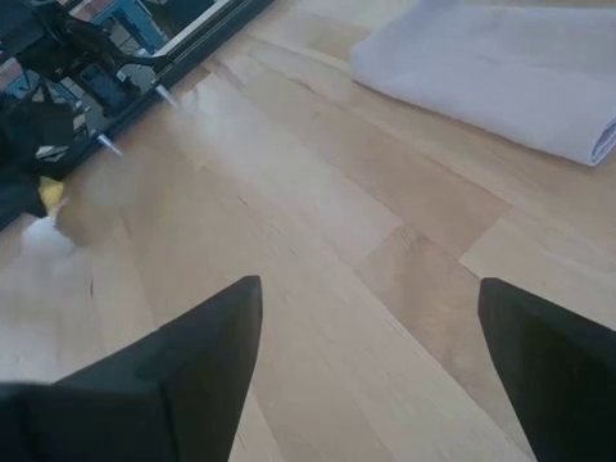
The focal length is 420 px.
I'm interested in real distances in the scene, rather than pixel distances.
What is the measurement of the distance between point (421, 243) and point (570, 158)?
9.7 centimetres

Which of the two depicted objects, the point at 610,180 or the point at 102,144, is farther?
the point at 102,144

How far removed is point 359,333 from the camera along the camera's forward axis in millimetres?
239

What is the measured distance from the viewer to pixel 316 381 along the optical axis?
0.235 meters

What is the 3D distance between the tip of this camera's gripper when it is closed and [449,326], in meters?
0.124

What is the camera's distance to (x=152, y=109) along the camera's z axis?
2.070 ft

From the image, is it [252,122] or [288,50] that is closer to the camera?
[252,122]

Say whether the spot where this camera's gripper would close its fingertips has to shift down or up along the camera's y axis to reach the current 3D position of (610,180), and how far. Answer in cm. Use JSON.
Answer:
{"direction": "up", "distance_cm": 4.6}

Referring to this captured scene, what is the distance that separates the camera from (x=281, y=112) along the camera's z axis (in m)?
0.434

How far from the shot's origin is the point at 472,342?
20.3 cm

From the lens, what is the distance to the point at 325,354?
0.795ft

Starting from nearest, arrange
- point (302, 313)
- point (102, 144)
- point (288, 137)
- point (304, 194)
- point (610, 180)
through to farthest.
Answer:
1. point (610, 180)
2. point (302, 313)
3. point (304, 194)
4. point (288, 137)
5. point (102, 144)

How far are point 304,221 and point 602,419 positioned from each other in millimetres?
263

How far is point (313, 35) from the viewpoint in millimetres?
507

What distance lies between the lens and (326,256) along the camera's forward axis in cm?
28.7

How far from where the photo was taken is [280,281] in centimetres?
29.5

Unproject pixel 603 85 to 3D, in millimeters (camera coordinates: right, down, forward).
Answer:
(177, -87, 235)

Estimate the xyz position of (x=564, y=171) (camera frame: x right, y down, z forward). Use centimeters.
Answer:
(14.9, -3.5, 23.1)

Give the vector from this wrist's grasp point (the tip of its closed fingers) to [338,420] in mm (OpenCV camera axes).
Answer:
(-2, 80, 108)

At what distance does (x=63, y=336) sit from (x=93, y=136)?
0.337m

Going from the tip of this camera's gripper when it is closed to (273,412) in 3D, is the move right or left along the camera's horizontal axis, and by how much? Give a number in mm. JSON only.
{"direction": "left", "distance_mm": 37}

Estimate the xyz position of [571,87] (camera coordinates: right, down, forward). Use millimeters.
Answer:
(165, -90, 248)

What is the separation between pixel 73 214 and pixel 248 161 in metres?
0.276

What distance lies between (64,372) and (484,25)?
450 millimetres

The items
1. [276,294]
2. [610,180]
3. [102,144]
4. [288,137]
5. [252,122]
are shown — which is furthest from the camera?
[102,144]

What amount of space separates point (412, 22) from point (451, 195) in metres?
0.196
